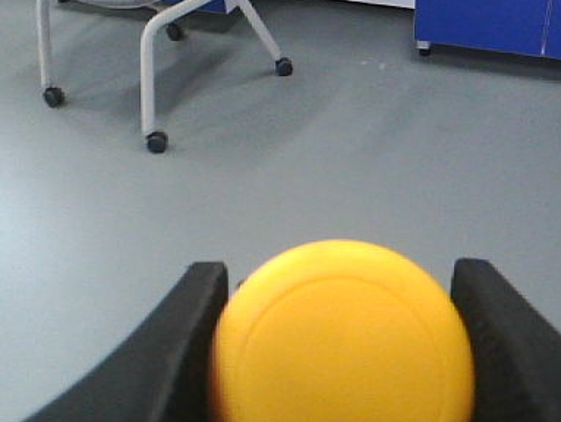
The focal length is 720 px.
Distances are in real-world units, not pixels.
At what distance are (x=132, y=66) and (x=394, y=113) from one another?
0.893 meters

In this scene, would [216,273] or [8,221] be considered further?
[8,221]

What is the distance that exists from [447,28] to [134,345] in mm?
2219

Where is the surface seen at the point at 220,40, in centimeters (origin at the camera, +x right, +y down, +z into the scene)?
(-21.0, -59.4, 249.7)

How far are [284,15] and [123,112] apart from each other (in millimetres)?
802

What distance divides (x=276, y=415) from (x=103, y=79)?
2322 millimetres

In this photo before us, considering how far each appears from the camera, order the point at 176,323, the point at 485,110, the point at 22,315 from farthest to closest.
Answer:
the point at 485,110 → the point at 22,315 → the point at 176,323

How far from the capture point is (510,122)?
195.7 cm

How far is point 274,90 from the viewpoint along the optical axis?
2194mm

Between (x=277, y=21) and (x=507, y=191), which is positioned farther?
(x=277, y=21)

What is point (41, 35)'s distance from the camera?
2132 mm

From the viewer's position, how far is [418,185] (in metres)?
1.773

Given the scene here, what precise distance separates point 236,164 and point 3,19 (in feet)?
4.480

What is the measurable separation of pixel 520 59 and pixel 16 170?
4.978ft

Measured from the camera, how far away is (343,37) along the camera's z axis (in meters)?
2.449

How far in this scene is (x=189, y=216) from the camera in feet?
5.714

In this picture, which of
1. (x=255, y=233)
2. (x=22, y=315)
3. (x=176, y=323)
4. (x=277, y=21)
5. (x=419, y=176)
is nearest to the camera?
(x=176, y=323)

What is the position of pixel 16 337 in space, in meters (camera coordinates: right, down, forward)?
(-0.507, 0.241, 1.493)

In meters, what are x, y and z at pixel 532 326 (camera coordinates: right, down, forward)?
(0.033, 0.015, 0.095)

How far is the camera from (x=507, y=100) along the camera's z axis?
6.706 feet

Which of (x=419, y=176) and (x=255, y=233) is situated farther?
(x=419, y=176)

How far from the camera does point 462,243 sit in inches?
63.13

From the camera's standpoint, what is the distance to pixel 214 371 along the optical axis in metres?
0.104
